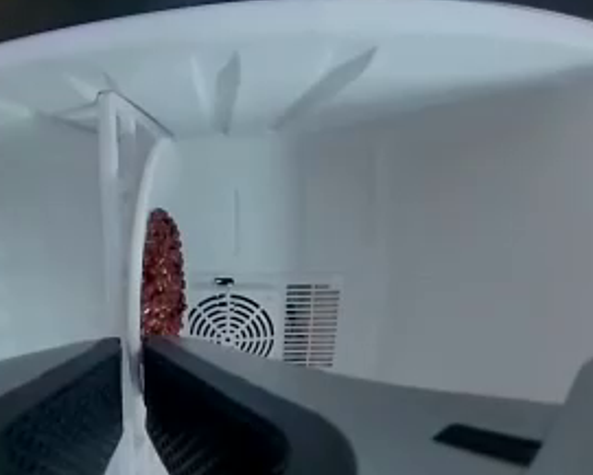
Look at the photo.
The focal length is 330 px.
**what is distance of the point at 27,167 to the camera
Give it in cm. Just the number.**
22.9

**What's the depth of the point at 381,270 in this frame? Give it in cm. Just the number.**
31.1

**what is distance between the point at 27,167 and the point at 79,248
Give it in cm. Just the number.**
9.5

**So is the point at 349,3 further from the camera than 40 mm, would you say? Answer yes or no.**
yes

